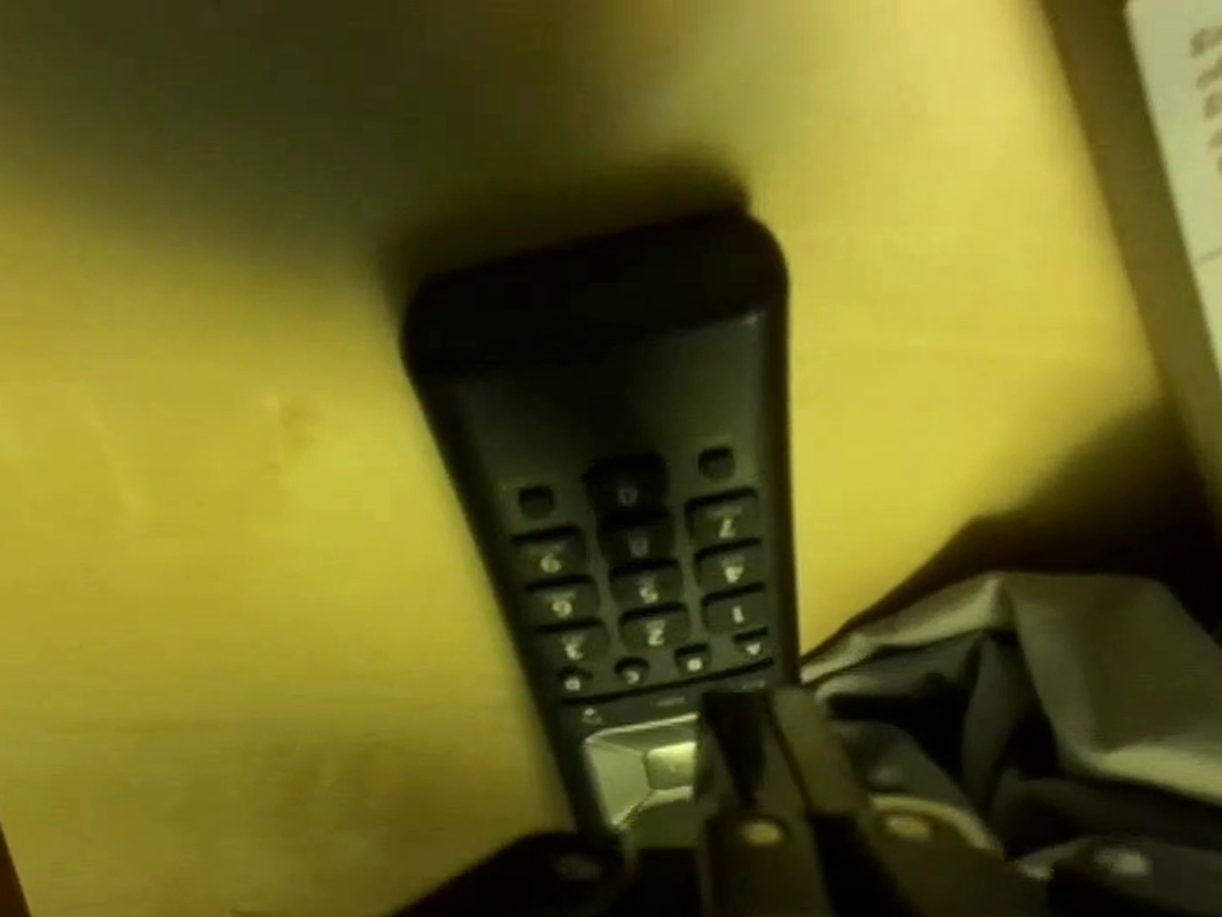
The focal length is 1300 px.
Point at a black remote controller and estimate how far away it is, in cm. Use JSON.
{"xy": [634, 426], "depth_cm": 17.5}
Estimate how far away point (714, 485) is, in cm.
18.4
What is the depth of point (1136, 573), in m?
0.241
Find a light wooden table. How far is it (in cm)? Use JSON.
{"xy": [149, 742], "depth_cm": 25.9}
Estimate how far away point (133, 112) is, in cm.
16.3
